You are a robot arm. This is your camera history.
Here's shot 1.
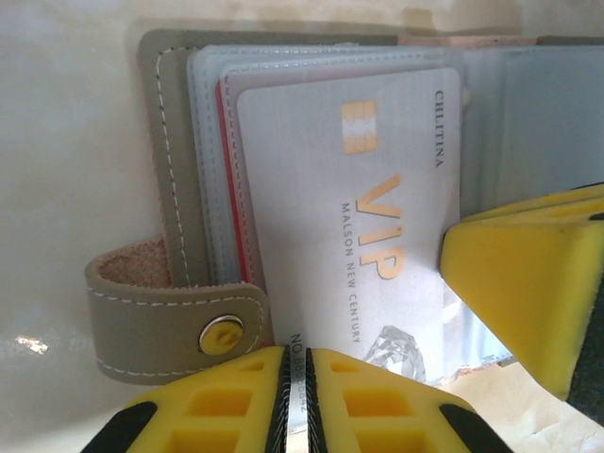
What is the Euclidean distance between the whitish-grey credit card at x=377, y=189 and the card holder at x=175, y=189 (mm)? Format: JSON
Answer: {"estimate_mm": 47}
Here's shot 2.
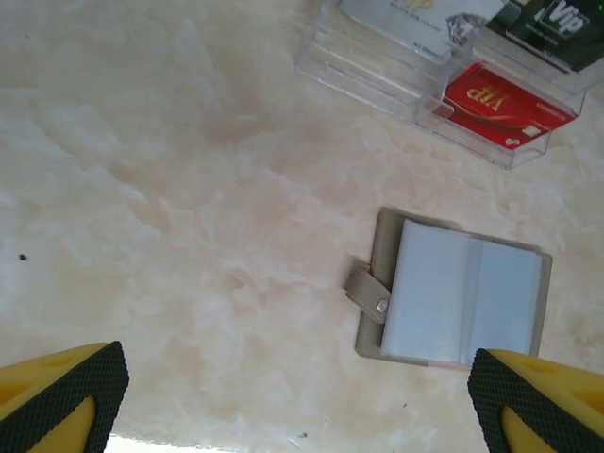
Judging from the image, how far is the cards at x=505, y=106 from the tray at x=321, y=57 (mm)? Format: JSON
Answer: {"estimate_mm": 135}
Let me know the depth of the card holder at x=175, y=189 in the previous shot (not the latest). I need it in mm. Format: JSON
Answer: {"estimate_mm": 81}
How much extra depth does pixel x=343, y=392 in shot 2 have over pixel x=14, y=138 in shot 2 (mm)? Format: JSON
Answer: {"estimate_mm": 47}
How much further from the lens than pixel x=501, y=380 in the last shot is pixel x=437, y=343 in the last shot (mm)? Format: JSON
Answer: {"estimate_mm": 183}
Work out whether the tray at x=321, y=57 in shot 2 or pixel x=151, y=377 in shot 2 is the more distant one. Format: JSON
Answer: {"estimate": "tray at x=321, y=57 in shot 2"}
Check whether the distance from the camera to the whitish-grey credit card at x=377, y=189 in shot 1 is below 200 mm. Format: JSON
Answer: {"estimate": true}
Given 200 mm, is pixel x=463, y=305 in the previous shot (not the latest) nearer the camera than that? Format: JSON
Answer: {"estimate": true}
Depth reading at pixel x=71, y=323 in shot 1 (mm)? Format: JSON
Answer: {"estimate_mm": 82}
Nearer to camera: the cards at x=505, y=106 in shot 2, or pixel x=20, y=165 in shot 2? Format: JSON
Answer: {"estimate": "pixel x=20, y=165 in shot 2"}
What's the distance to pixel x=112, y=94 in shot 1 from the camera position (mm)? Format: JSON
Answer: {"estimate_mm": 74}
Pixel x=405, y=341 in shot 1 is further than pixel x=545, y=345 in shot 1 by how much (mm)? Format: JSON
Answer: {"estimate_mm": 34}
